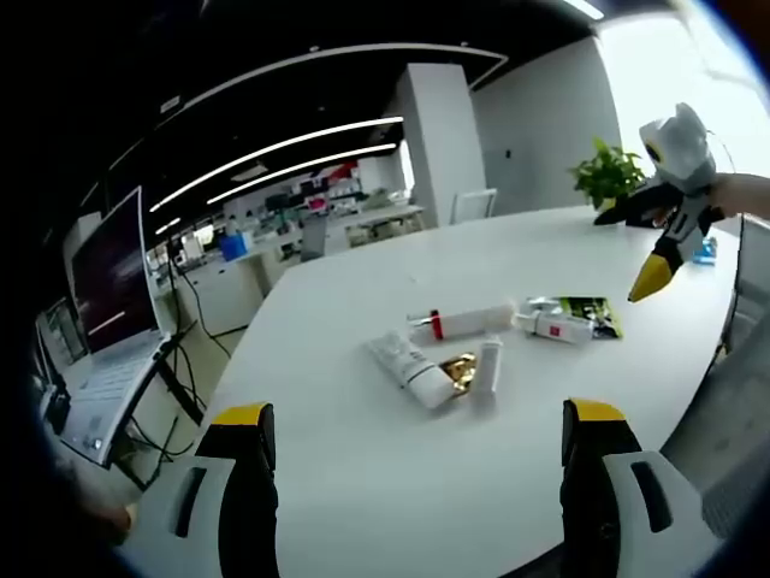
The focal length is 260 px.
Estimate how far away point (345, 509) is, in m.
0.159
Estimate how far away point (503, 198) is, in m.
3.080
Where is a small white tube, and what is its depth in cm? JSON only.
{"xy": [415, 372], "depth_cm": 27.6}
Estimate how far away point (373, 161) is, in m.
4.801
